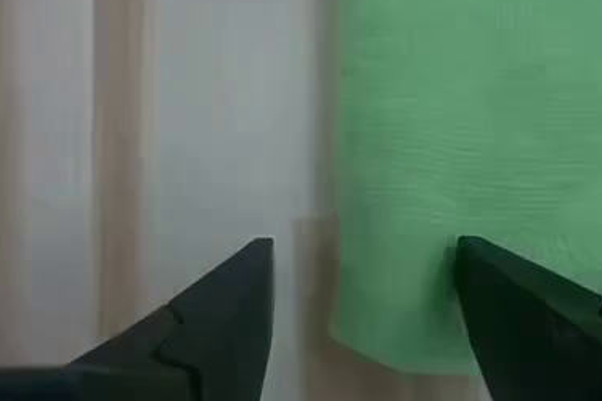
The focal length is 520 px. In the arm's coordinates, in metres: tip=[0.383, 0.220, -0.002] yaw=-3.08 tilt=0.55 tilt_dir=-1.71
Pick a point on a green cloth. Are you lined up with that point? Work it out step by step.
Green cloth: pixel (583, 18)
Where the gripper would land: (360, 256)
Offset right in the image: about 0.058 m
Offset up in the image: about 0.060 m
Image right, in the arm's axes = (cos(yaw), sin(yaw)) = (cos(-3.08), sin(-3.08)) = (-0.998, -0.062)
Image up, in the arm's axes = (-sin(yaw), cos(yaw)) = (0.062, -0.998)
Move = offset right * image right + offset up * image up = 0.058 * (-0.998, -0.062) + 0.060 * (0.062, -0.998) = (-0.054, -0.063) m
New position = tip + move = (0.383, 0.220) + (-0.054, -0.063) = (0.329, 0.157) m
Length of the move = sqrt((-0.054)^2 + (-0.063)^2) = 0.083 m
Lined up (within 0.02 m)? 0.083 >= 0.02, so no
